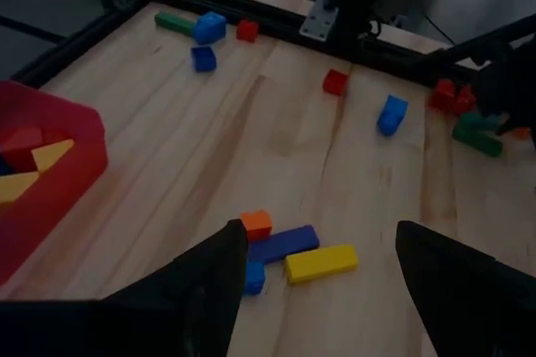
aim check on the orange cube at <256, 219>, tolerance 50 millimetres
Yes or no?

no

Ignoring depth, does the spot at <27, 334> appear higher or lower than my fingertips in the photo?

In the photo, the spot at <27, 334> appears lower than the fingertips.

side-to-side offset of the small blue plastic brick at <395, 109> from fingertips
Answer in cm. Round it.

13 centimetres to the right to line up with the small blue plastic brick at <395, 109>.

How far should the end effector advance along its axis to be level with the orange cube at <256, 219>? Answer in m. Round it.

Still 0.20 metres.

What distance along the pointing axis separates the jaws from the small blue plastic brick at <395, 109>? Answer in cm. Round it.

That'd be 38 centimetres.

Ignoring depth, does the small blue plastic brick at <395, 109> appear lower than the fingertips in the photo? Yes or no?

No.

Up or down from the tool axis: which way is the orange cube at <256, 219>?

For pointing at the orange cube at <256, 219>, the required vertical shift in the gripper's frame is down.

